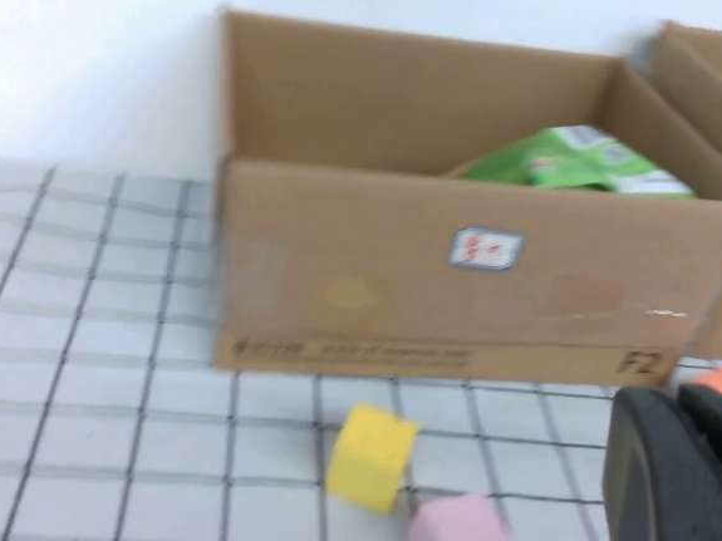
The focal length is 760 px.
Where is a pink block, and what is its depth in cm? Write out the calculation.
Pixel: (468, 516)
Opposite edges: (414, 517), (499, 517)
Span in pixels = 499 - 414 = 85 px
Real span: about 3.9 cm
Distance from the camera = focal length * real span / span in pixels = 760 * 3.9 / 85 = 34.9 cm
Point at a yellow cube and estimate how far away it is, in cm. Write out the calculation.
Pixel: (371, 456)
Opposite edges: (354, 501), (386, 411)
Span in pixels = sqrt((386 - 354)^2 + (501 - 411)^2) = 96 px
Real span: about 4.7 cm
Distance from the camera = focal length * real span / span in pixels = 760 * 4.7 / 96 = 37.2 cm
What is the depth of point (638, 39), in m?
0.576
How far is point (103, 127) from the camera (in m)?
0.559
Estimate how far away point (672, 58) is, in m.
0.541
